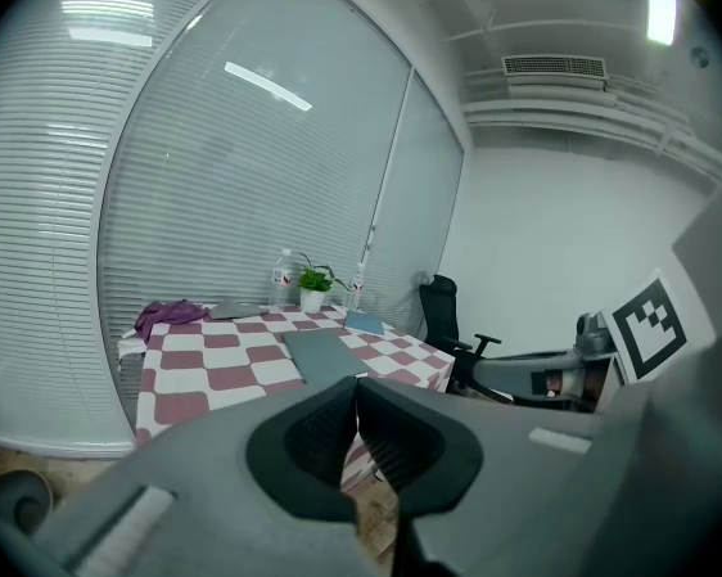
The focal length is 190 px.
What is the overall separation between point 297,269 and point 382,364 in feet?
1.759

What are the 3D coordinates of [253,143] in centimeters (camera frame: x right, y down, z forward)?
(-36.7, -50.2, 52.1)

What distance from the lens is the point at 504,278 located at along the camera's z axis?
160.8 centimetres

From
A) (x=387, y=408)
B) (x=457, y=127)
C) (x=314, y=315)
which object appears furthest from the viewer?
(x=457, y=127)

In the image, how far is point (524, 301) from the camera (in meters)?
1.495

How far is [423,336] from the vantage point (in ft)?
6.686

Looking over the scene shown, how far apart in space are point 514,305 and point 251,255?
2063 mm

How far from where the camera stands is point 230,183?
52.1 cm

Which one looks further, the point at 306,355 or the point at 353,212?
the point at 353,212

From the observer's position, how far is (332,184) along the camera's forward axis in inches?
31.30

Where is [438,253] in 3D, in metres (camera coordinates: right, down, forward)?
(0.771, -0.343, 1.838)

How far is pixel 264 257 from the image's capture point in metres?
0.692

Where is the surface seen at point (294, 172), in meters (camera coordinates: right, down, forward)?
(-0.255, -0.451, 0.664)

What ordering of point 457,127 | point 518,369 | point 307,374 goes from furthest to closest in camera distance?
point 457,127 → point 307,374 → point 518,369

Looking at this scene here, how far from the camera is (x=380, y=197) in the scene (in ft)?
3.333

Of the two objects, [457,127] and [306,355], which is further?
[457,127]

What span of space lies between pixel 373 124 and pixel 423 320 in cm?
181.0

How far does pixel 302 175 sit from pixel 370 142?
44.7 centimetres

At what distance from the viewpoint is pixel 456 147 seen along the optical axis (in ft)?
5.139

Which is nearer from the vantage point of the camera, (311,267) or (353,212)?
(311,267)

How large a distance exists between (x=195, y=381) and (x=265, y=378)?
12.8cm

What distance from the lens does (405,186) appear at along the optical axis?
1.154 metres

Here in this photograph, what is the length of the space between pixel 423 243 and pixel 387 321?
2.325 feet
